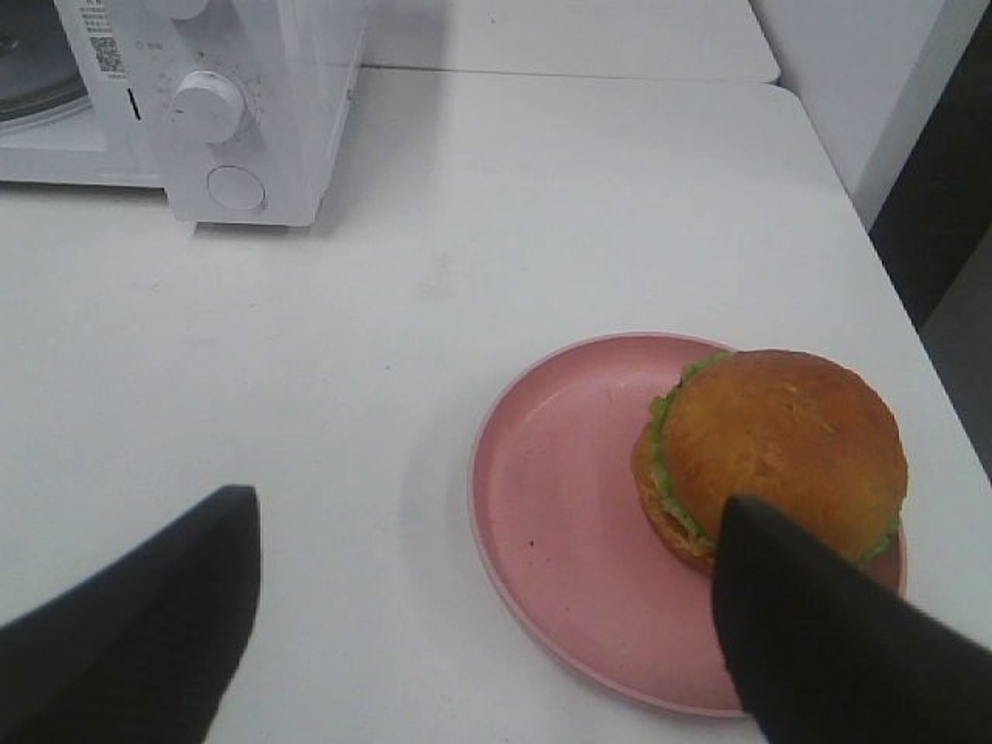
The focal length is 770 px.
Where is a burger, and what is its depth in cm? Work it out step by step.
Pixel: (775, 456)
Edge pixels: (633, 464), (905, 459)
Apparent size = sqrt((905 - 633)^2 + (464 - 459)^2) = 272 px
Actual size: about 11.7 cm
Distance = focal length * actual size / apparent size = 770 * 11.7 / 272 = 33.1 cm
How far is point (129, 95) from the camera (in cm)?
45.2
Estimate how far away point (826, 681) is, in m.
0.090
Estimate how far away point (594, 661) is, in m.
0.337
